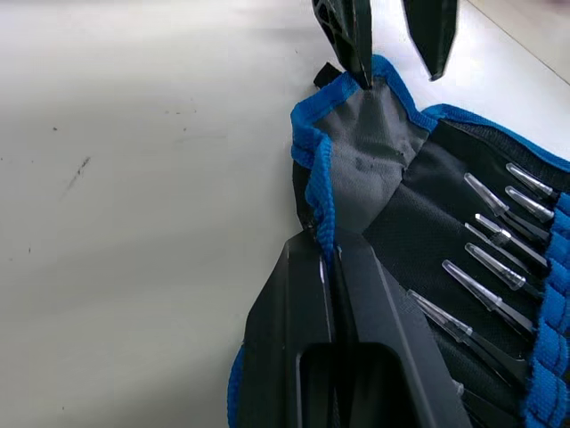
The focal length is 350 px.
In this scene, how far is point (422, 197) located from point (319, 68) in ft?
0.32

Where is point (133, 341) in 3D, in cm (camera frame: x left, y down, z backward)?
(4.4, 3.8, -10.1)

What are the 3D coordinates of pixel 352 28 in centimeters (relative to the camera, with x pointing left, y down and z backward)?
(-3.0, -7.9, -15.1)

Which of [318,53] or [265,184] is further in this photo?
[318,53]

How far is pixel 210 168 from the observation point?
142 millimetres

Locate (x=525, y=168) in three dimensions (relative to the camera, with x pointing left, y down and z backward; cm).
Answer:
(-12.2, -2.1, -17.5)

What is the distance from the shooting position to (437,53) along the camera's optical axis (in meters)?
0.15

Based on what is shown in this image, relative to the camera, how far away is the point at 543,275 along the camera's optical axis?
0.13m

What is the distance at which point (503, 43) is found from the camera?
284 mm

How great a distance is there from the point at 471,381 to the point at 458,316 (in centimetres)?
2.1

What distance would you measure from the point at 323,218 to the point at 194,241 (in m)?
0.05

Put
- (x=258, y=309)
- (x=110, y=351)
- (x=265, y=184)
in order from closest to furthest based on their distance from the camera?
(x=258, y=309) < (x=110, y=351) < (x=265, y=184)

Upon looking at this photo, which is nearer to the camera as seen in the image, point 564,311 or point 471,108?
point 564,311

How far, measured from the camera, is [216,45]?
191 millimetres

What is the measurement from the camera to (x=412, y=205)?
0.473ft

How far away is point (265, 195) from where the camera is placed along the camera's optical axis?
138mm

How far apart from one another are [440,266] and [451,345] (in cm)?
2.9

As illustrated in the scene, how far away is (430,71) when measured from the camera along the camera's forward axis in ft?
0.55

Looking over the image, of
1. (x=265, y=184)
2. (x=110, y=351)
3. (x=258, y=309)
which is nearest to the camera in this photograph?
(x=258, y=309)

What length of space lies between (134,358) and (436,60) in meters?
0.17

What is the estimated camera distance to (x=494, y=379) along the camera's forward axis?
0.345 feet

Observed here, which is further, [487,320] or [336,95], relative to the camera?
[336,95]

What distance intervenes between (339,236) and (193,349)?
2.26 inches
